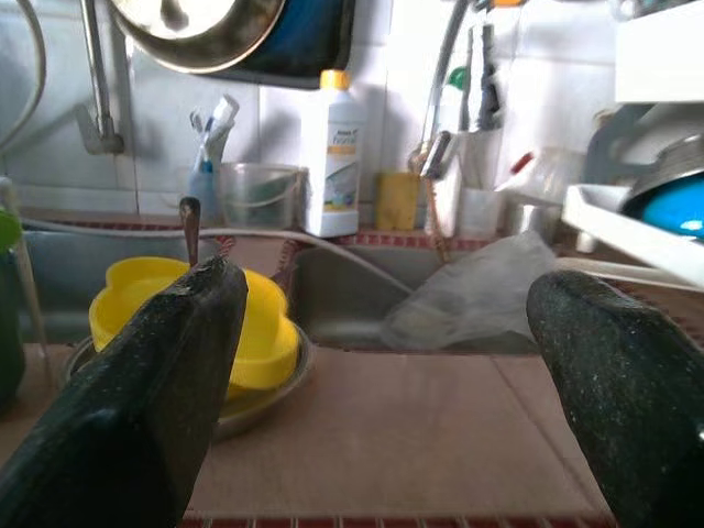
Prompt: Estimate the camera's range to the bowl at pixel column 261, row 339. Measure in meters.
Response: About 0.268 meters.

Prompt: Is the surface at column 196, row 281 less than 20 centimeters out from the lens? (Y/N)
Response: Y.

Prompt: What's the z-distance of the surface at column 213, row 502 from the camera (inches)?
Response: Looks like 8.1 inches.

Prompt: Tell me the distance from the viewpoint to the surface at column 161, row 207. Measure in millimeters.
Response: 687 millimeters.

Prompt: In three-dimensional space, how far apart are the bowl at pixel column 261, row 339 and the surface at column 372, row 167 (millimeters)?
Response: roughly 474 millimeters

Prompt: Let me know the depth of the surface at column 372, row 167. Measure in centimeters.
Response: Approximately 69.1 centimeters.

